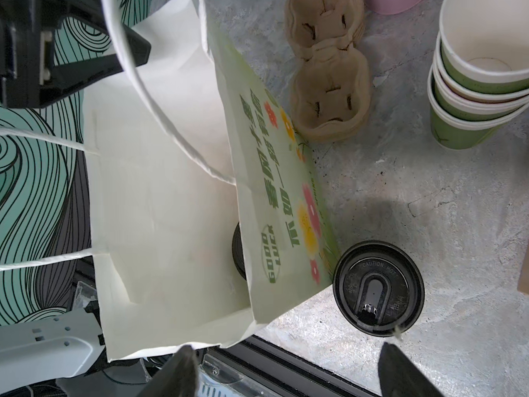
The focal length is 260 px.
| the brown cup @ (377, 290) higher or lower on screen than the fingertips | higher |
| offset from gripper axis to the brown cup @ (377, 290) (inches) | 3.6 to the right and 3.6 down |
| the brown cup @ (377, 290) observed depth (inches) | 10.0 |
